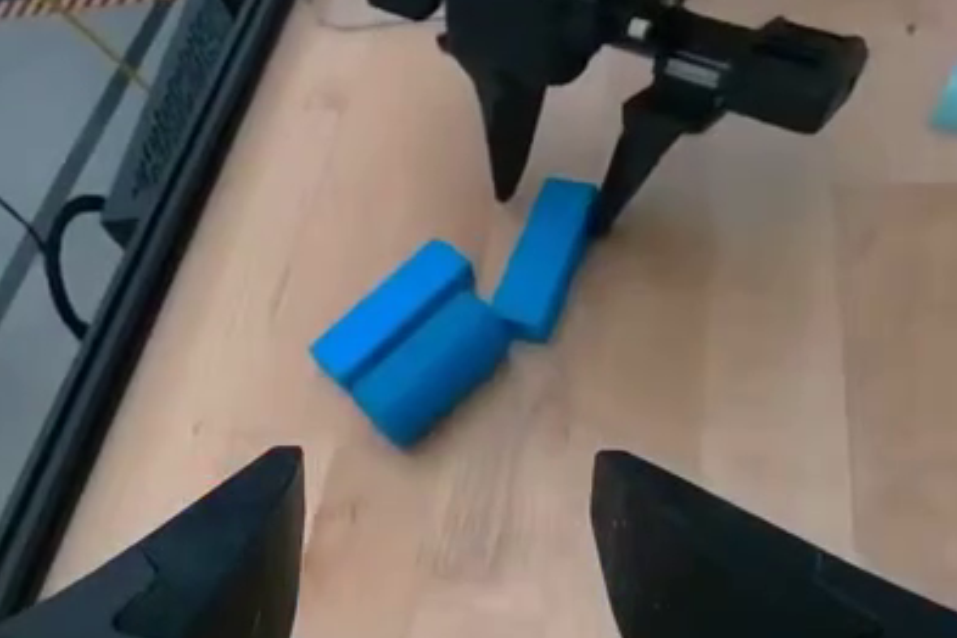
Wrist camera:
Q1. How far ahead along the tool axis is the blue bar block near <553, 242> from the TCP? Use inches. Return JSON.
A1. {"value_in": 9.0}

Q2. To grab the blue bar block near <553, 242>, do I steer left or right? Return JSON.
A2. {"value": "right"}

